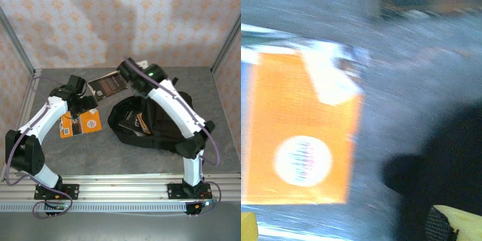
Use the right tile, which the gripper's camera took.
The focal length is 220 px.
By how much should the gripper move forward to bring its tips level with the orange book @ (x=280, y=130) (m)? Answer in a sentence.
The orange book @ (x=280, y=130) lies ahead of the gripper tips, along the gripper axis, by 0.118 m.
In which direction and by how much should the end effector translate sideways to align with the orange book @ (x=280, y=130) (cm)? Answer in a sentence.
The off-center distance of the orange book @ (x=280, y=130) from the gripper centerline is 5.7 cm to the left.
